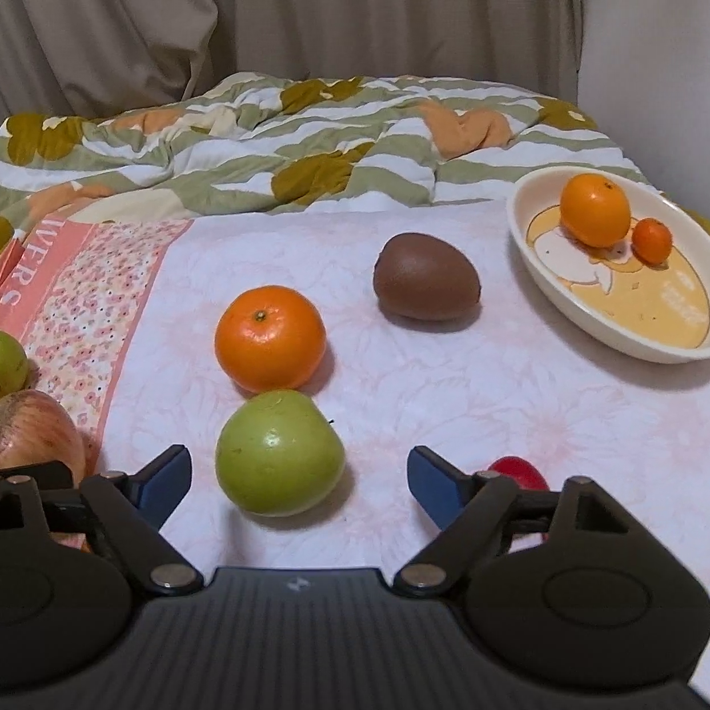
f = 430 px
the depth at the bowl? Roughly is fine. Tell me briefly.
The range from the camera to the bowl is 0.24 meters.
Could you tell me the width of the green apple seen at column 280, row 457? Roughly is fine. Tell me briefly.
The green apple seen at column 280, row 457 is roughly 0.05 meters across.
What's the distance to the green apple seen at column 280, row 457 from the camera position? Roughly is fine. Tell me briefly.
The green apple seen at column 280, row 457 lies at roughly 0.16 meters from the camera.
